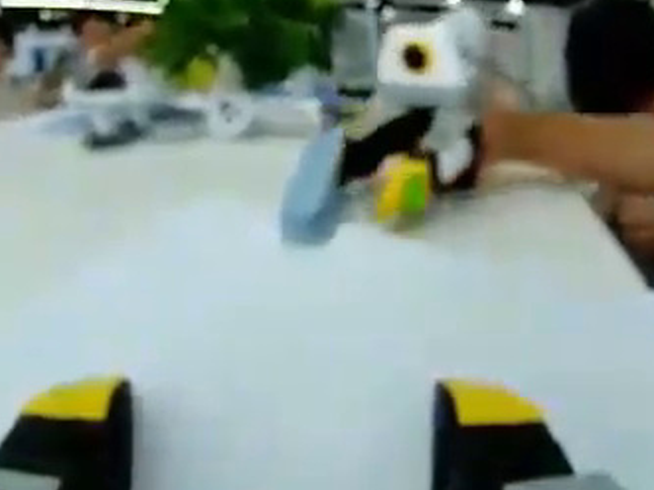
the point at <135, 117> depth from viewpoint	52.8 centimetres
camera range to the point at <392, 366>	14.5 centimetres
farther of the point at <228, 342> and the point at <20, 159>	The point at <20, 159>
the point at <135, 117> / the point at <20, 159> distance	17.6 centimetres
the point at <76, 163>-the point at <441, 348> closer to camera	The point at <441, 348>
